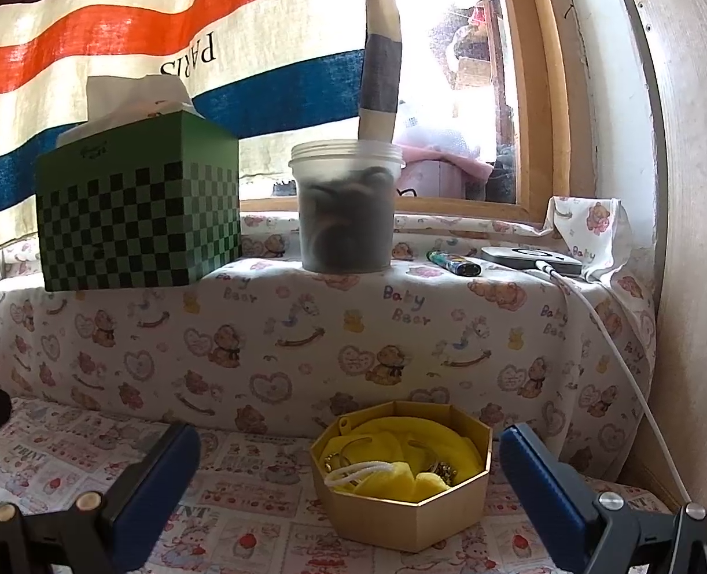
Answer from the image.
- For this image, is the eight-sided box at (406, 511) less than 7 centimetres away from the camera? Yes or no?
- no
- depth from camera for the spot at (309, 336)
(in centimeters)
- 27.2 centimetres
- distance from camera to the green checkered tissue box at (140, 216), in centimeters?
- 22.9 centimetres
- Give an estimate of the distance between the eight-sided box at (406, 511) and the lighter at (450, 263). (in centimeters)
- 19.7 centimetres
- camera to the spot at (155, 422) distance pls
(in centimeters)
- 28.9 centimetres
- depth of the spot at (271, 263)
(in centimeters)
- 30.5 centimetres
